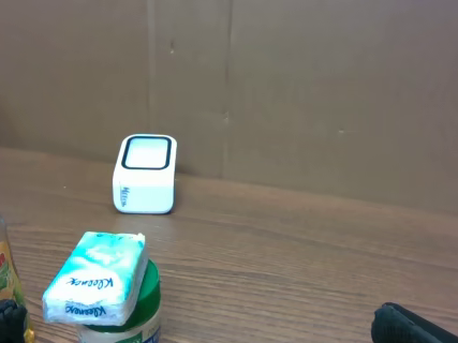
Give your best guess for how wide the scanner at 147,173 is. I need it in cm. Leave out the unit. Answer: 8.9
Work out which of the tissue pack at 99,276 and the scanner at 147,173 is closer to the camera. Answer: tissue pack
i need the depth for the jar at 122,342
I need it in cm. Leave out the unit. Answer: 24.8
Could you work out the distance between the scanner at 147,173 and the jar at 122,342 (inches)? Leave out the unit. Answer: 11.7
